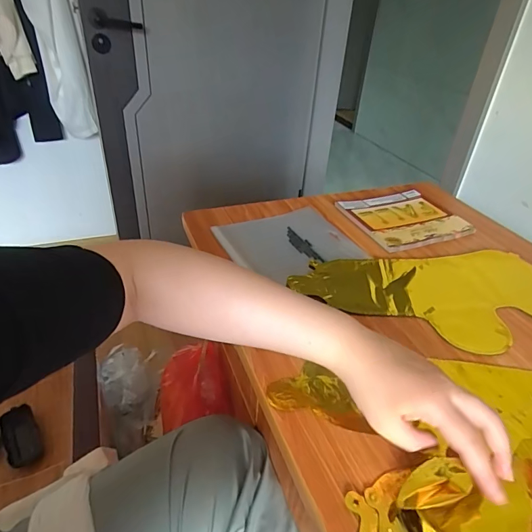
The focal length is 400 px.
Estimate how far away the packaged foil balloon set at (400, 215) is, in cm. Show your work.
Endpoints: (336, 202), (474, 231)
Physical size ≈ 25.7 cm
Apparent size = sqrt((474 - 336)^2 + (231 - 202)^2) = 141 px
Distance from the camera = focal length * physical size / apparent size = 400 * 25.7 / 141 = 72.9 cm
